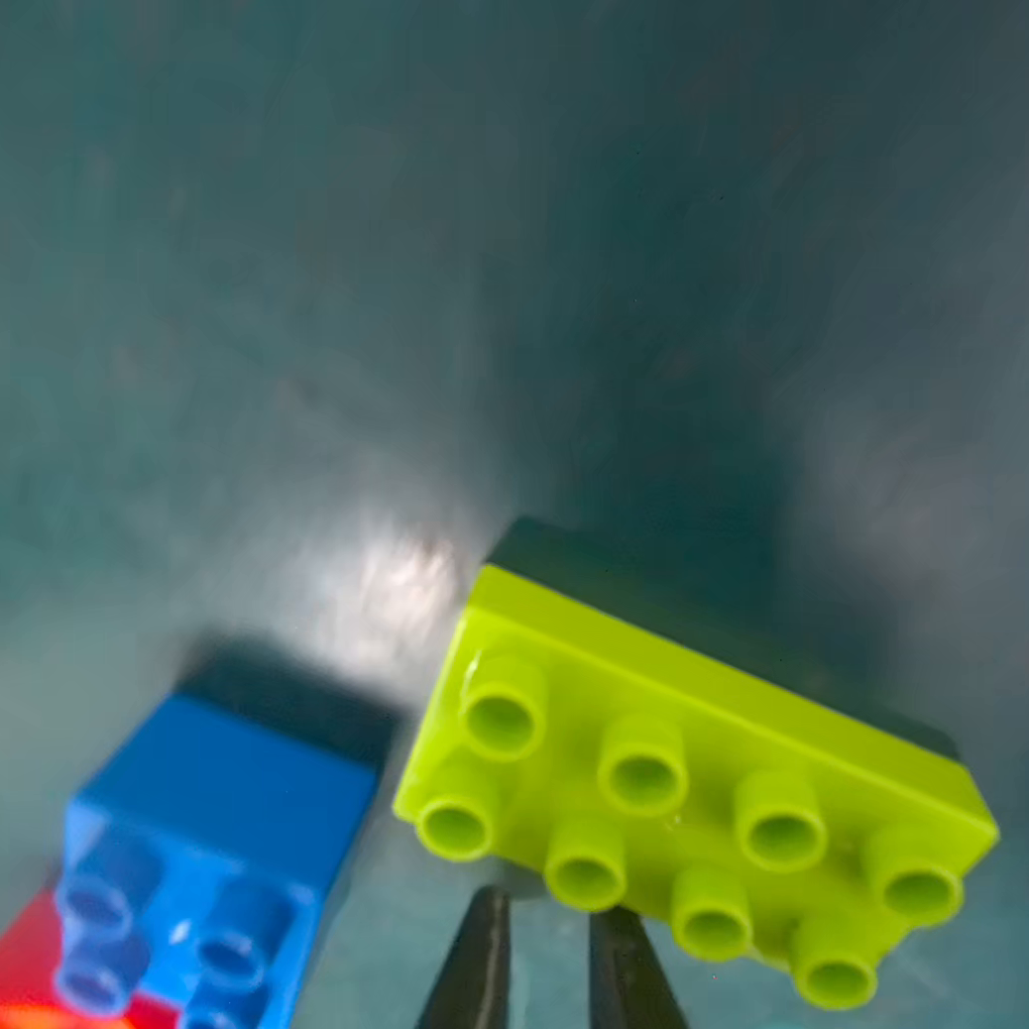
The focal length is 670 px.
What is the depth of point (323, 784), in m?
0.089
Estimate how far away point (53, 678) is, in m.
0.096
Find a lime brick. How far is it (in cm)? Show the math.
Position in the image: (694, 789)
Edge pixels: (433, 696), (952, 914)
Size in the image = sqrt((952 - 433)^2 + (914 - 696)^2) = 563 px
Physical size: about 6.0 cm
Distance = focal length * physical size / size in the image = 670 * 6.0 / 563 = 7.1 cm
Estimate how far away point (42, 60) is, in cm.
6.4
